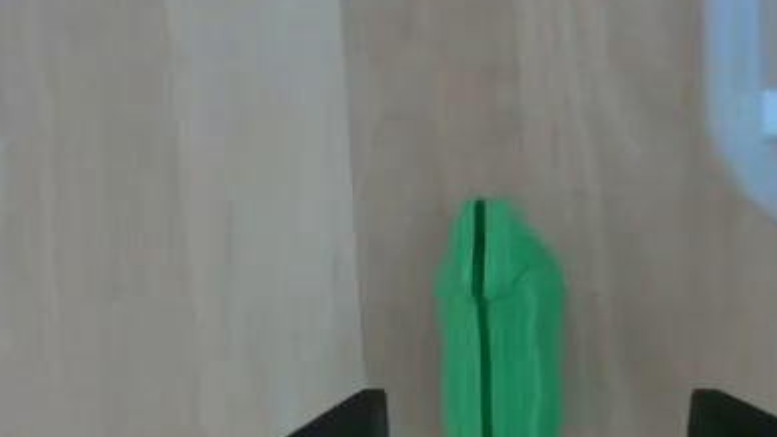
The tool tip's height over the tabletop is 7 cm.
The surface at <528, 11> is 0 cm above the tabletop.
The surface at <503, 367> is 3 cm above the tabletop.
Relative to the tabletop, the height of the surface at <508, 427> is 3 cm.
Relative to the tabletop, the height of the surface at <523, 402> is 3 cm.
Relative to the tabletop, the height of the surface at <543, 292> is 2 cm.
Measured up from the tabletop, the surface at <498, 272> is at 3 cm.
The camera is 18 cm above the tabletop.
